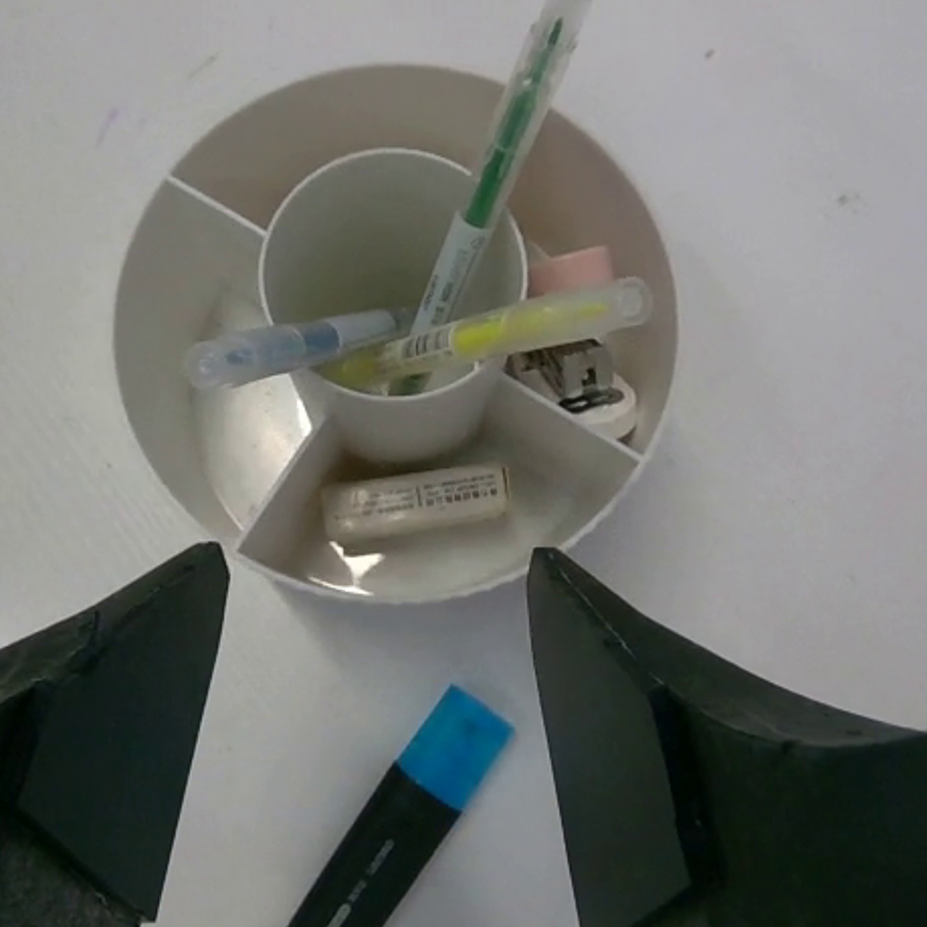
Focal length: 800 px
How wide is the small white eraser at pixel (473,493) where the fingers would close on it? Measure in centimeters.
1.6 centimeters
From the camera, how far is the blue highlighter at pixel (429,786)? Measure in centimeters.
25.4 centimeters
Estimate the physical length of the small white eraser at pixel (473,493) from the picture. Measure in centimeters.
5.4 centimeters
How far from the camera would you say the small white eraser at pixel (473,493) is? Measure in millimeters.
229 millimeters
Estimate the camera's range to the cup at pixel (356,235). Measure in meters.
0.202 meters
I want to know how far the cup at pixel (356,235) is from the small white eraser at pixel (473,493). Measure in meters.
0.079 meters
